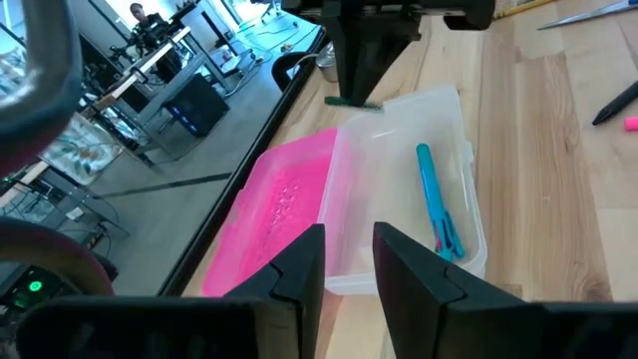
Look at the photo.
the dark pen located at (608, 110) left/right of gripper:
right
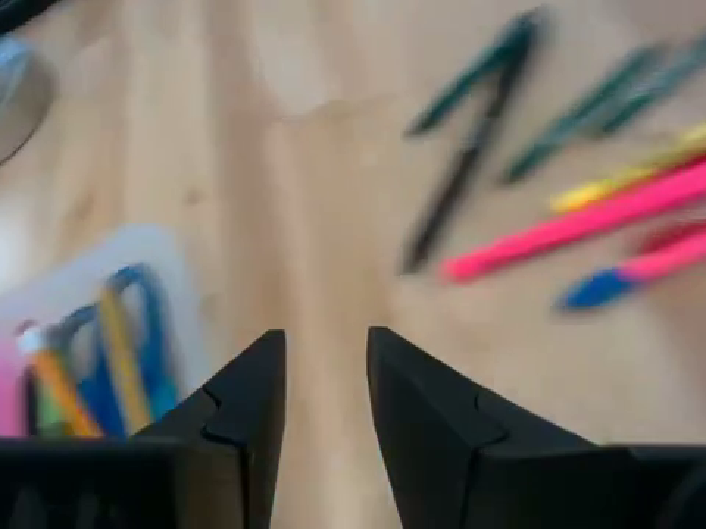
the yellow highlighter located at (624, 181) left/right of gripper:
right
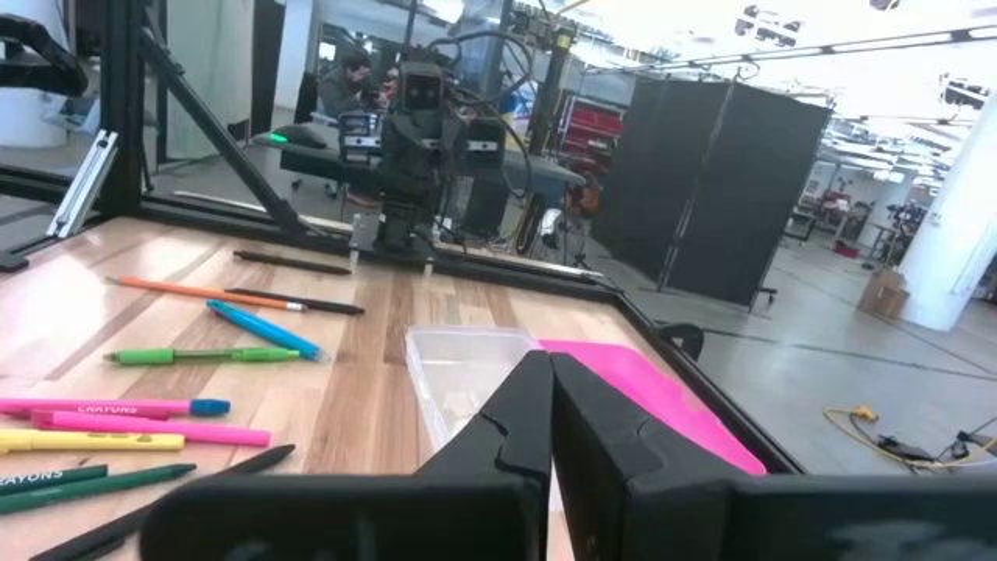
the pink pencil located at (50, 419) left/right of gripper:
left
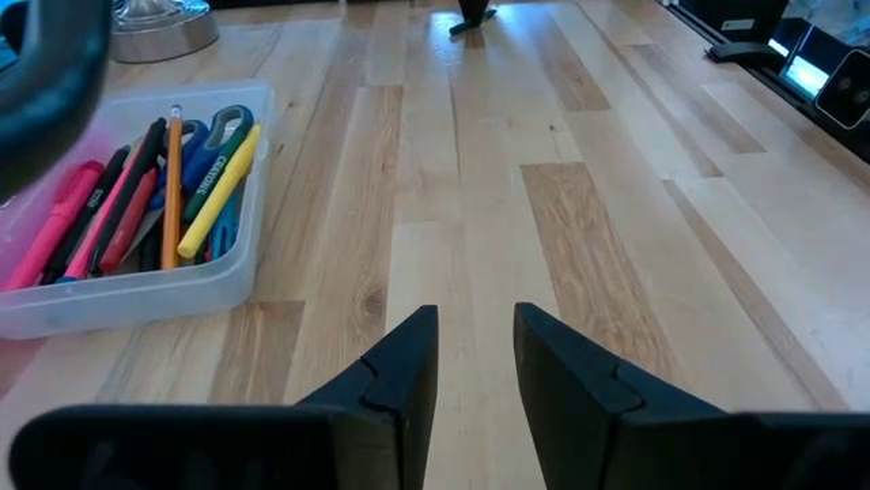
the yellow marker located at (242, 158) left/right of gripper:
left
